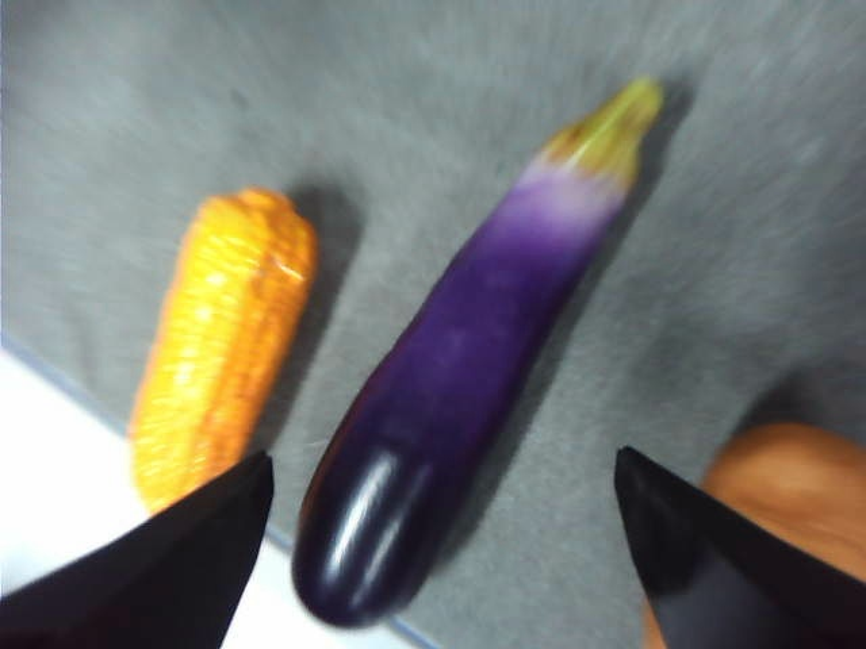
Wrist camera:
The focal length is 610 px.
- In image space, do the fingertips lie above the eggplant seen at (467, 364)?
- No.
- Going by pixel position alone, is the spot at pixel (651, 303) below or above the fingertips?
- Above.
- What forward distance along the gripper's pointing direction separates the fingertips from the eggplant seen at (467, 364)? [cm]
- ~6.4 cm.
